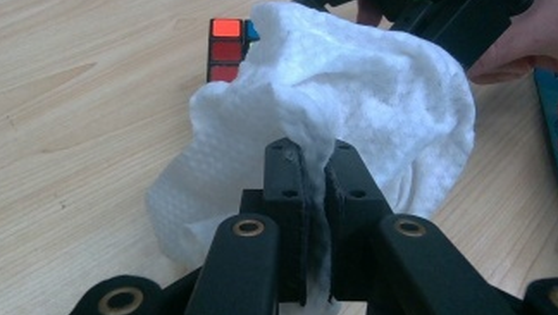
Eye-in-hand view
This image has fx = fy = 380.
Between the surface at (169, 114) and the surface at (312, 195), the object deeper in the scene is the surface at (169, 114).
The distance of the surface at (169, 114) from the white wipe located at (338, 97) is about 15.7 cm.
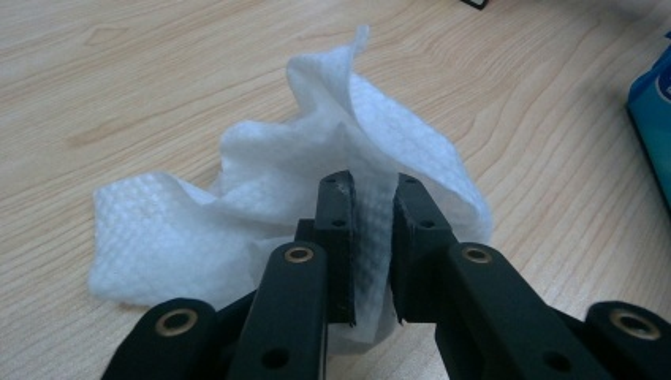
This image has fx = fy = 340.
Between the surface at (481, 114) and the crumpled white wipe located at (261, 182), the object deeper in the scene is the surface at (481, 114).
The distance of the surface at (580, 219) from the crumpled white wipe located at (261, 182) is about 13.3 cm.
